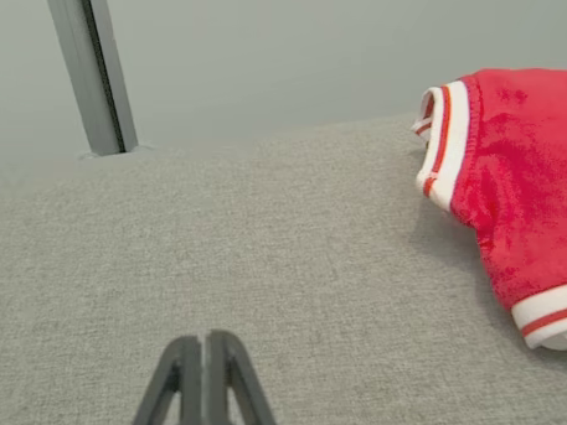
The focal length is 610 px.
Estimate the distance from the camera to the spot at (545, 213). The spot at (545, 213) appears at a camera distance of 25.9 cm.
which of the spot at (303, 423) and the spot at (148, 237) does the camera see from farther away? Checking the spot at (303, 423) against the spot at (148, 237), the farther from the camera turns out to be the spot at (148, 237).
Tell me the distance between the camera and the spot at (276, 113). The camera sees the spot at (276, 113) at a depth of 82.9 cm.
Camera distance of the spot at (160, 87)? The spot at (160, 87) lies at roughly 79.3 cm from the camera.
